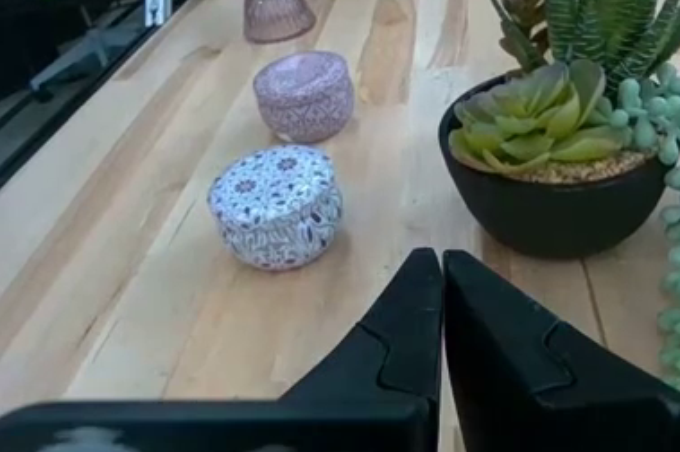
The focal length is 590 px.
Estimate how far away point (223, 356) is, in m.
0.25
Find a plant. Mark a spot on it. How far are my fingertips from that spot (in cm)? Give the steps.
Where the fingertips would meet: at (452, 282), depth ≈ 10.9 cm
Plant: at (535, 122), depth ≈ 22.2 cm
Forward = object depth - fingertip depth = 22.2 - 10.9 = 11.3 cm
Right of the fingertips ≈ 4.2 cm
Down from the fingertips ≈ -4.1 cm
Distance = √(forward² + right² + down²) = √(11.3² + 4.2² + (-4.1)²) = 12.7 cm
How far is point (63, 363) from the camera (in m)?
0.26
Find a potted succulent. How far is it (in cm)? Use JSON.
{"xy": [591, 130], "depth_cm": 22.1}
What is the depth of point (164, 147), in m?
0.40
